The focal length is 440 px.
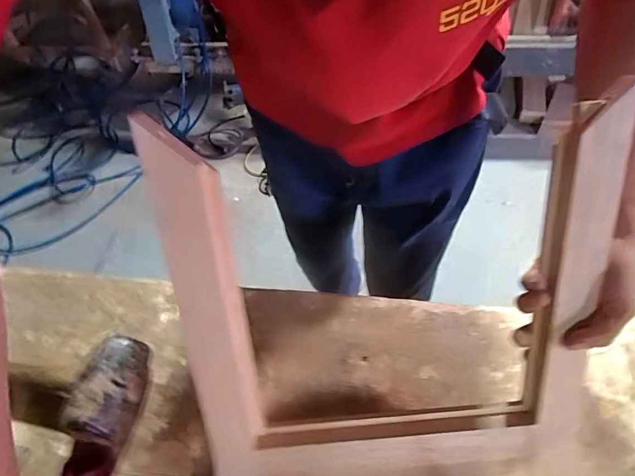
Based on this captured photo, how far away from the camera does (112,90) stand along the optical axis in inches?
80.84

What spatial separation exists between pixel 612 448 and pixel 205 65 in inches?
62.02

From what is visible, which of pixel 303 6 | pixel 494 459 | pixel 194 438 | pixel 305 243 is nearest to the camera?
pixel 303 6

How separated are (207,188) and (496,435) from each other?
37.7 cm

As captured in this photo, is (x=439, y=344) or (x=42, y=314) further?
(x=42, y=314)

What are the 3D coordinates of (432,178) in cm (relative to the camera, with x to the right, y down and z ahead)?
(15.9, -8.2, 59.7)

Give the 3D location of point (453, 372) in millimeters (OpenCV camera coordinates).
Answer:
(169, 167, 534)

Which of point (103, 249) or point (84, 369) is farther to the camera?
point (103, 249)

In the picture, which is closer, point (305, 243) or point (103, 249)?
point (305, 243)

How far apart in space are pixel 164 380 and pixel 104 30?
2.02m

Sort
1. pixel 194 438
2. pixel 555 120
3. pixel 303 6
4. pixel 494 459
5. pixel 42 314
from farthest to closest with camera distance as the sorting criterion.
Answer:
pixel 555 120, pixel 42 314, pixel 194 438, pixel 494 459, pixel 303 6

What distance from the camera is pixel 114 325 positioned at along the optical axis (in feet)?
1.98

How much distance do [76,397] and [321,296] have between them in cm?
30.6

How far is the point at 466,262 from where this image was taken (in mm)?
1568

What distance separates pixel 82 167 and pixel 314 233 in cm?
141.8

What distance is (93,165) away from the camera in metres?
1.88

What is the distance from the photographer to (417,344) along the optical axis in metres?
0.56

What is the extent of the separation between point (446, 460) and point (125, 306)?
45.2cm

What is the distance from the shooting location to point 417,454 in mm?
445

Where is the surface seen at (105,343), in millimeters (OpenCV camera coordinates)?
(-248, 125, 530)

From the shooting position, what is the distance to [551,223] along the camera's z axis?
14.71 inches

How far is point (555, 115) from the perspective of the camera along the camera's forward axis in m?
1.57

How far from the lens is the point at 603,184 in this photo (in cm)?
34.6
